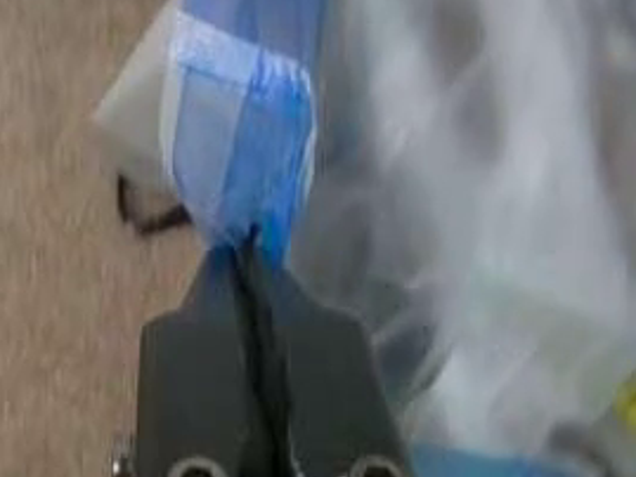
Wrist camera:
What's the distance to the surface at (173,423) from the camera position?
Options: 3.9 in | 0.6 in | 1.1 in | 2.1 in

3.9 in

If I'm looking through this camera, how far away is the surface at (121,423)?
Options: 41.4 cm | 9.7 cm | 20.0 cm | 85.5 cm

41.4 cm

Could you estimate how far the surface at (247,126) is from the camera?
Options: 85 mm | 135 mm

135 mm

